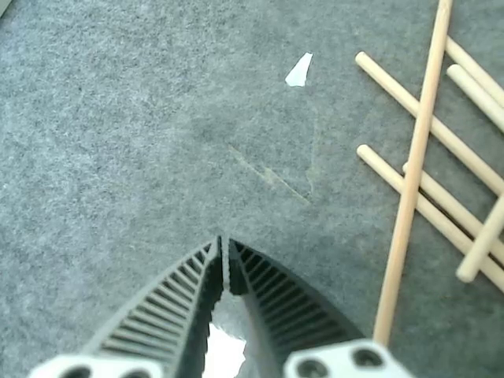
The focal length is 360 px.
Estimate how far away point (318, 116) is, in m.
0.148
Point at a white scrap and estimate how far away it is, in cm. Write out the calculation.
Position in the image: (300, 68)
Edges: (293, 86), (301, 56)
Size in pixels = √((301 − 293)² + (86 − 56)²) = 31 px
Actual size ≈ 1.3 cm
Depth = focal length × actual size / size in pixels = 360 × 1.3 / 31 = 15.1 cm
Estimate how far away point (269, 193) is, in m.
0.147
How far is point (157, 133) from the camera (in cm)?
15.7
